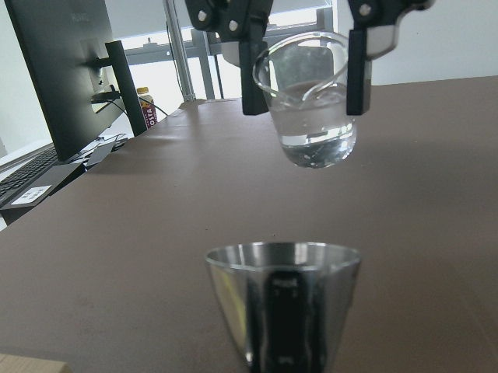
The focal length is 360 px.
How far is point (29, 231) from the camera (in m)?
0.56
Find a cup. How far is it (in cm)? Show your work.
Pixel: (299, 74)
Edges: (298, 35), (310, 167)
Apparent size = √((310 - 298)² + (167 - 35)²) = 133 px
Real size ≈ 6.7 cm
Distance from the camera = focal length · real size / apparent size = 360 · 6.7 / 133 = 18.1 cm
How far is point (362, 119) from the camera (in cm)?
82.1
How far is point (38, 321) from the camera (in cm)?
37.4
